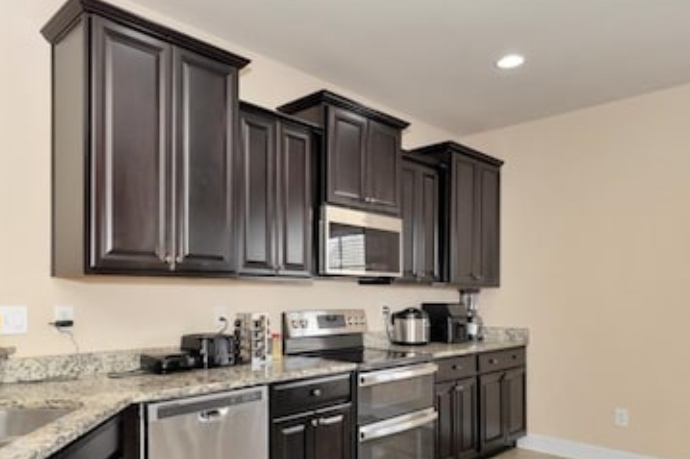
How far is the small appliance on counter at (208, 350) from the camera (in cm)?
266.6
